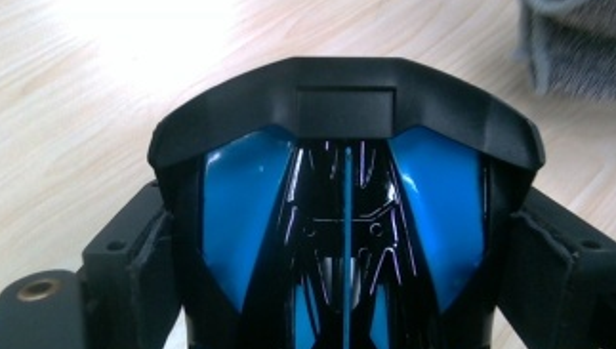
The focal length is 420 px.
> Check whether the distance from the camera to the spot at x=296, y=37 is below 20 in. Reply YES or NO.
YES
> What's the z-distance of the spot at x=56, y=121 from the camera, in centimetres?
Around 23 cm.
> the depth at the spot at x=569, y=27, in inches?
About 8 in from the camera.
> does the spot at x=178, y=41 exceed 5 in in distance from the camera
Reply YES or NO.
YES
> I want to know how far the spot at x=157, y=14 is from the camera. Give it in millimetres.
The depth is 278 mm.
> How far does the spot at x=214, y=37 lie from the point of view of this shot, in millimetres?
Roughly 270 mm from the viewpoint.
